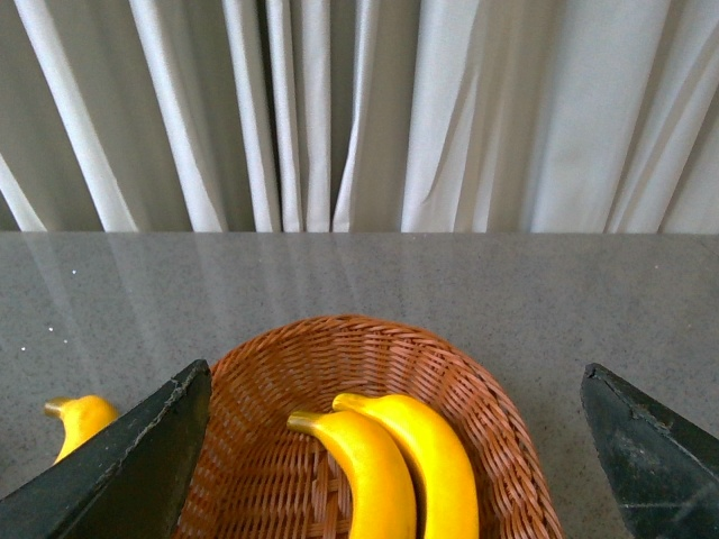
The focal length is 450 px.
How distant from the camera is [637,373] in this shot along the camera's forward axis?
0.409m

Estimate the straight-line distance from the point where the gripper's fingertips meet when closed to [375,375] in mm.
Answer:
285

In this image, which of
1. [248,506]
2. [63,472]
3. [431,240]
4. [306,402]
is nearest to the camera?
[63,472]

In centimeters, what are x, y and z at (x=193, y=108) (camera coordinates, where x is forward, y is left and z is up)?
(57.1, 21.3, 21.4)

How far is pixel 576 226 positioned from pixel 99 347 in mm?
613

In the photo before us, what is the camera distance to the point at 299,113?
1.831ft

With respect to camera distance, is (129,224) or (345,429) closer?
(345,429)

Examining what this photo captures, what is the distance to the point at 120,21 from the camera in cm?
54.1

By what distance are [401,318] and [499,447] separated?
0.702ft

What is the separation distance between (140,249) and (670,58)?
2.273 feet

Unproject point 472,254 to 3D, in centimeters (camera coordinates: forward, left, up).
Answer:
(59.2, -14.9, 2.7)

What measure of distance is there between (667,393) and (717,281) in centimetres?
23.2

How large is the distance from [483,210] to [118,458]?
1.981 ft

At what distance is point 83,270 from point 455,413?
511 millimetres

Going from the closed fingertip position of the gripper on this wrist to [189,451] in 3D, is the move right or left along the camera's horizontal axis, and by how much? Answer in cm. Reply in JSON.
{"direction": "left", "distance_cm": 4.1}

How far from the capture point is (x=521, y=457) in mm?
266

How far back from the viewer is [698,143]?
0.551m

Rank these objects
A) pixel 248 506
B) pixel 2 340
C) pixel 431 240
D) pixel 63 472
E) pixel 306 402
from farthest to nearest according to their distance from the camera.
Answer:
pixel 431 240, pixel 2 340, pixel 306 402, pixel 248 506, pixel 63 472

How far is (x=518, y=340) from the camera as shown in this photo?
449mm

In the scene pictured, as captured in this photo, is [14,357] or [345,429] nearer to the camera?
[345,429]

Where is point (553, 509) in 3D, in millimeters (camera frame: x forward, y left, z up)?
(243, -106, -129)

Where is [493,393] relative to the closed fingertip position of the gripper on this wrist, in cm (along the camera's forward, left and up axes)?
(21.1, -8.6, -6.1)

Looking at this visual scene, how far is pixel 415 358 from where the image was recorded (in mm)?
361

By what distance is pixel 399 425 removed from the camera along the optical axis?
309mm

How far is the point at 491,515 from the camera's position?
0.270 m

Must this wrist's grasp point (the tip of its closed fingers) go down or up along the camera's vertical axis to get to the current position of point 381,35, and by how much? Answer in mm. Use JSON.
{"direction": "up", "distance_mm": 294}
